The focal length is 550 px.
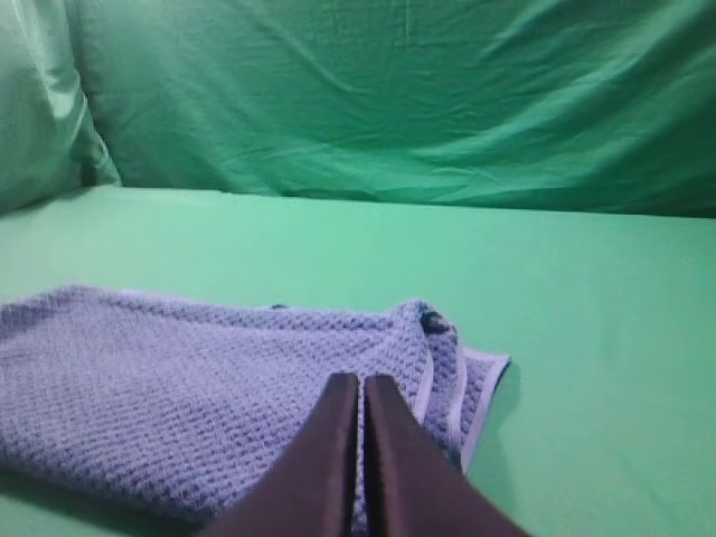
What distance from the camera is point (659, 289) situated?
0.50 metres

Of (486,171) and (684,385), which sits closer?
(684,385)

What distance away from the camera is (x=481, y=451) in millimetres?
347

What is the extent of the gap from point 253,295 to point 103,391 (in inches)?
7.63

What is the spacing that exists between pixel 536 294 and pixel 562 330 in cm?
6.3

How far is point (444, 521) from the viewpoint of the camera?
6.9 centimetres

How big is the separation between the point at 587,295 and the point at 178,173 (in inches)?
29.09

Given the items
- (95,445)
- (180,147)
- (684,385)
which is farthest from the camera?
(180,147)

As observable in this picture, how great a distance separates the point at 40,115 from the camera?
91.9cm

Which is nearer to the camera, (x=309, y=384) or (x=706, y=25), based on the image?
(x=309, y=384)

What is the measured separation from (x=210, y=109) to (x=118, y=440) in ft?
2.18

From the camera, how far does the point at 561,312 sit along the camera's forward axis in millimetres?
485

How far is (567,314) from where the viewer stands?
1.575 ft

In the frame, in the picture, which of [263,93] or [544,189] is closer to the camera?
[544,189]

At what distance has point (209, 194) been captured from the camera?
92.2cm

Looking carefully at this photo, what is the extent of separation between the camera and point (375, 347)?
404 millimetres

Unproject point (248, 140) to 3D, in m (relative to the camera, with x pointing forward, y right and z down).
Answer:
(0.902, -0.175, -0.187)

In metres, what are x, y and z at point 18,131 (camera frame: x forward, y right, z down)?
(0.900, -0.546, -0.200)

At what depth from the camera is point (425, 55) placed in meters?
0.73

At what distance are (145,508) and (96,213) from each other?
674 millimetres

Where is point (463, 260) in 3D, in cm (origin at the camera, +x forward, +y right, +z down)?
(59.9, 11.6, 0.5)

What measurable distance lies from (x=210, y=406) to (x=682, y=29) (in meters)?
0.61

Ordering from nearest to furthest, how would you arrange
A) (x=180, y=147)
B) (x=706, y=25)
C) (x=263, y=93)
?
(x=706, y=25) < (x=263, y=93) < (x=180, y=147)
